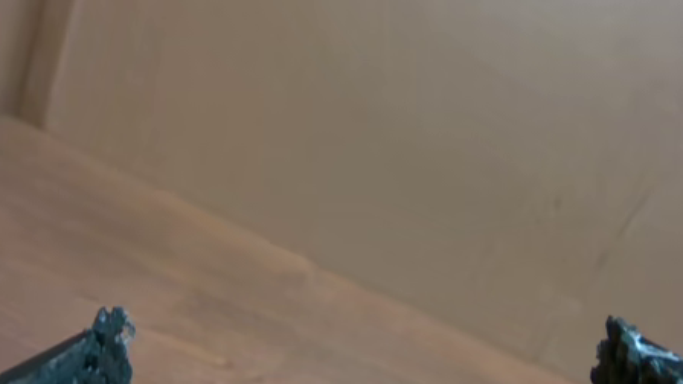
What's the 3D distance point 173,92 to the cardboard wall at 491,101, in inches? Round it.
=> about 17 in
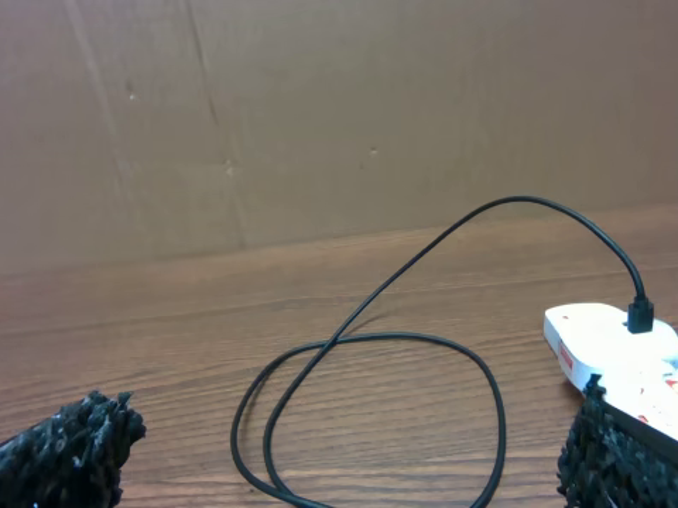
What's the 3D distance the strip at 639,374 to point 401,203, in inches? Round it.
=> about 15 in
